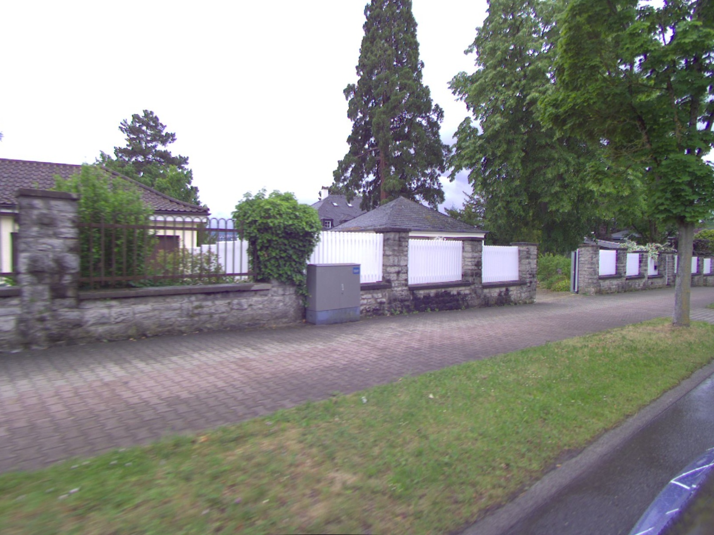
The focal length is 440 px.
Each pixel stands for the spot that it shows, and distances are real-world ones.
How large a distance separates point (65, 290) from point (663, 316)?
13.1 meters

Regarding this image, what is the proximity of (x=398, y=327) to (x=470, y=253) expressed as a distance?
504cm

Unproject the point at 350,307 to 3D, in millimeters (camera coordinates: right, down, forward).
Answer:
(-131, 748, 8645)

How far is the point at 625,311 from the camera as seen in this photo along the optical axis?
12.8m

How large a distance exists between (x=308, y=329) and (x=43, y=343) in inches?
149

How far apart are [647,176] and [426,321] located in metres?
5.70

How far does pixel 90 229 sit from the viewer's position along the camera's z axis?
21.4 feet

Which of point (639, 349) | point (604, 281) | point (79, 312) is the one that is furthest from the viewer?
point (604, 281)

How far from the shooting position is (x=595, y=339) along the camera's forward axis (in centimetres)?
793

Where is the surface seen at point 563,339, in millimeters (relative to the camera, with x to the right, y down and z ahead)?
(3401, 1155, 7576)

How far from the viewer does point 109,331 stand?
600 centimetres

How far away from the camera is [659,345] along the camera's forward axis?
7.76 metres

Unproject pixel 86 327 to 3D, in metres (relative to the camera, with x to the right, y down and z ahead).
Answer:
(-3.67, 0.78, 5.80)

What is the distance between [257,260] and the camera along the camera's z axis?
7943 mm

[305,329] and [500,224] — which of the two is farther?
[500,224]

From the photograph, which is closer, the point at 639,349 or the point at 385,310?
the point at 639,349

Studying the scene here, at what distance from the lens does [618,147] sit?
10.4 meters

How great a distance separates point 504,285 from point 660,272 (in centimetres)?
1731

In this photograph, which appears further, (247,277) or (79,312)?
(247,277)

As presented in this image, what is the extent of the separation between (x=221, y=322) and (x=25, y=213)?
3.10 meters

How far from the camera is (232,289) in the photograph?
7270 millimetres

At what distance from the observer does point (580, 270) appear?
1890 centimetres

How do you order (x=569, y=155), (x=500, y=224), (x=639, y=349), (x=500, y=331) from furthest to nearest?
(x=500, y=224) → (x=569, y=155) → (x=500, y=331) → (x=639, y=349)
